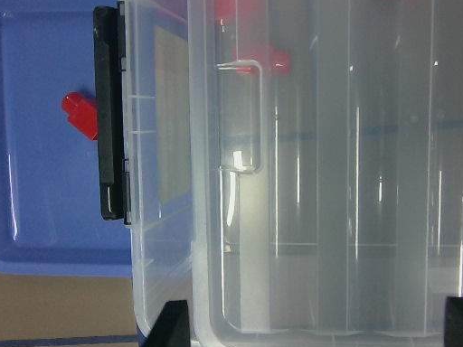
Is the gripper more to the left than the blue tray at 49,229 is? Yes or no?
no
How far does the hand need to go straight ahead to be even with the blue tray at 49,229 in cm?
33.1
